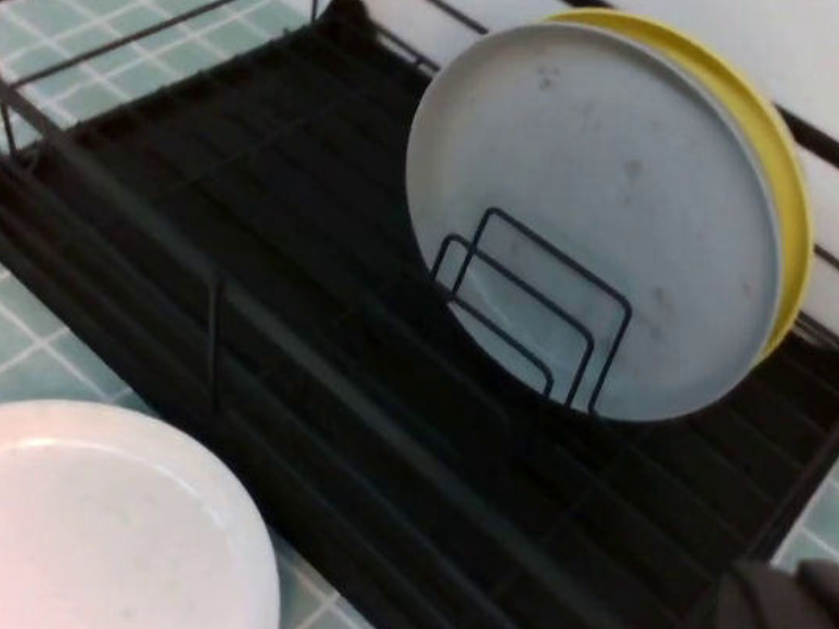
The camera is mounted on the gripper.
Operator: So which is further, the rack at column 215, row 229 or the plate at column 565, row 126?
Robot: The rack
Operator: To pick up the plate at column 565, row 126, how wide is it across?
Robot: 7.3 inches
